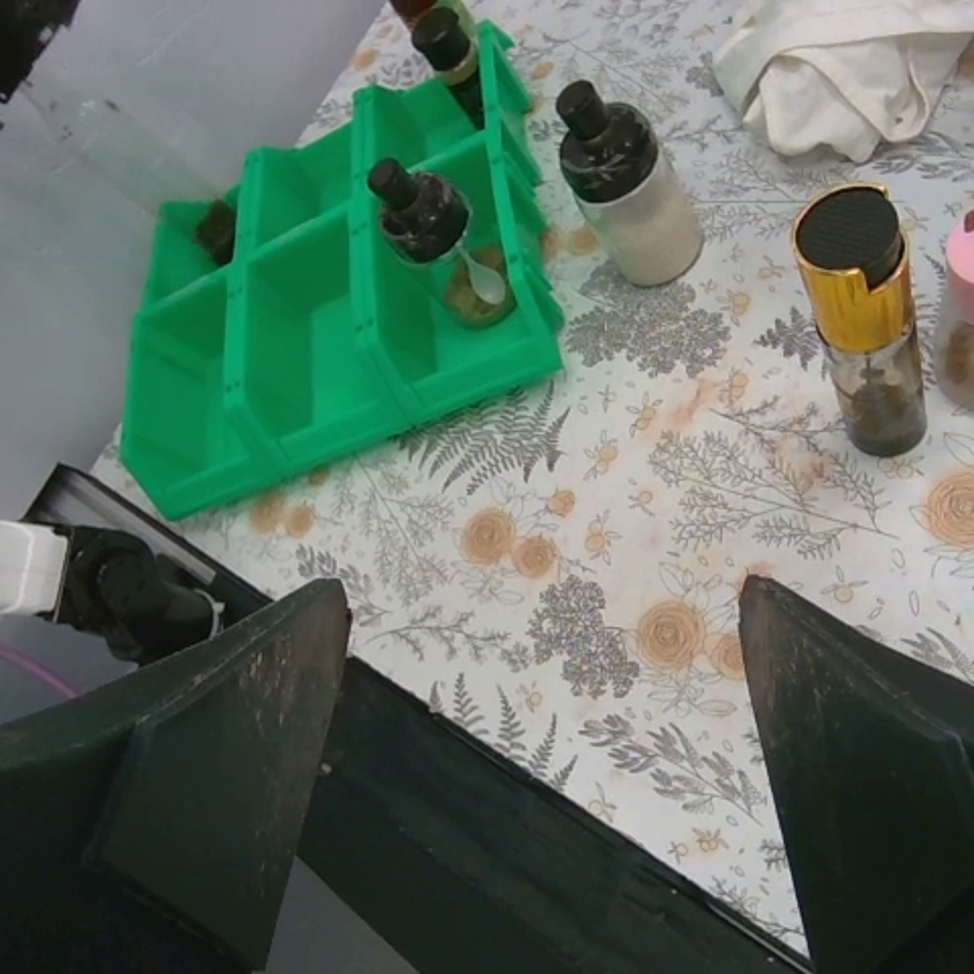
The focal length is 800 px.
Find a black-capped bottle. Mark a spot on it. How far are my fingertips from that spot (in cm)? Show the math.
Where the fingertips would meet: pixel (541, 598), depth ≈ 14.9 cm
Black-capped bottle: pixel (617, 171), depth ≈ 46.6 cm
Ahead = object depth − fingertip depth = 46.6 − 14.9 = 31.7 cm
Right of the fingertips ≈ 4.2 cm
Down from the fingertips ≈ -21.0 cm
Total distance = √(ahead² + right² + down²) = √(31.7² + 4.2² + (-21.0)²) = 38.3 cm
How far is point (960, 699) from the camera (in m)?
0.088
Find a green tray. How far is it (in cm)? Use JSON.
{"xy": [285, 360], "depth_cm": 64.7}
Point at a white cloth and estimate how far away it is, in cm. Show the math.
Position in the image: (847, 76)
Edges: (719, 81), (946, 81)
Span in pixels = 946 − 719 = 227 px
Physical span ≈ 15.0 cm
Depth = focal length × physical span ÷ span in pixels = 800 × 15.0 ÷ 227 = 52.9 cm
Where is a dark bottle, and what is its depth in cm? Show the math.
Position in the image: (423, 222)
Edges: (413, 262), (469, 215)
Span in pixels = √((469 − 413)² + (262 − 215)²) = 73 px
Physical span ≈ 4.8 cm
Depth = focal length × physical span ÷ span in pixels = 800 × 4.8 ÷ 73 = 52.6 cm
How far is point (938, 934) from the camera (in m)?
0.076
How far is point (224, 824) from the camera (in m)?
0.094
